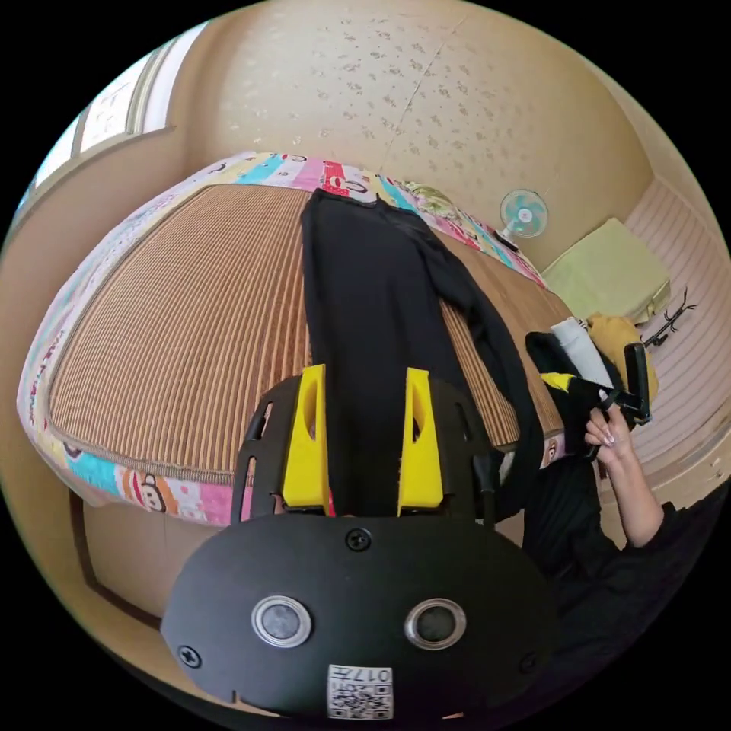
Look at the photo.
Q: Range to the surface at x=427, y=467?
A: 7.1 centimeters
Q: If I'm looking through this camera, how far away is the surface at x=318, y=209?
A: 43.1 centimeters
Q: Which is closer to the camera if you compare the surface at x=489, y=349 and the surface at x=314, y=299?
A: the surface at x=314, y=299
Q: What is the distance between the camera and the surface at x=359, y=429?
A: 23.3 centimeters
Q: Say how far the surface at x=489, y=349 is from the surface at x=491, y=366.
A: 3.3 centimeters
Q: Can you tell how far the surface at x=464, y=307 is from the camera?
A: 38.4 centimeters
Q: how far between the surface at x=427, y=467 and the surface at x=318, y=209
A: 58.4 centimeters
Q: i need the depth for the surface at x=491, y=366
A: 34.7 centimeters
